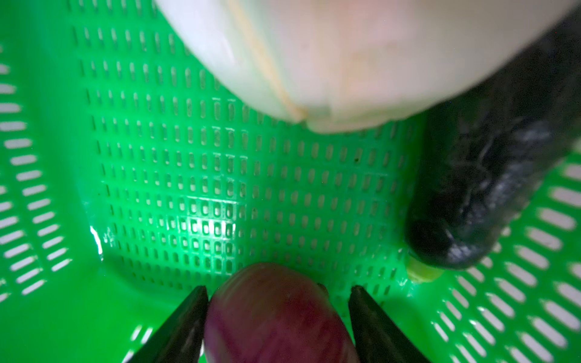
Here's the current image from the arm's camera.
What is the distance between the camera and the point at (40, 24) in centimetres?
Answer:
Seen from the camera, the point at (40, 24) lies at a depth of 8.7 cm.
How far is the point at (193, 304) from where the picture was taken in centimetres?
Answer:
The estimated depth of the point at (193, 304) from the camera is 8.1 cm.
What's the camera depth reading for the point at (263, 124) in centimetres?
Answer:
The camera is separated from the point at (263, 124) by 9.2 cm.
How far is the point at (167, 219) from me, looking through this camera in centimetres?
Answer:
The estimated depth of the point at (167, 219) from the camera is 11.5 cm.
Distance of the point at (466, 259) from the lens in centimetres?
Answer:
Along the camera's viewing axis, the point at (466, 259) is 7.8 cm out.
